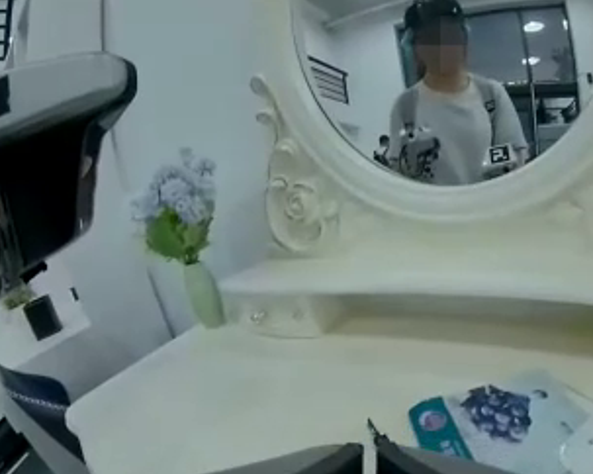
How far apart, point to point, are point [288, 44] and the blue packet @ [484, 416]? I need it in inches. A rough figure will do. 23 inches
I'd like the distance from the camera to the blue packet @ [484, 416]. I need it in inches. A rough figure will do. 7 inches
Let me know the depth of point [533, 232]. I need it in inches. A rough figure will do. 11 inches
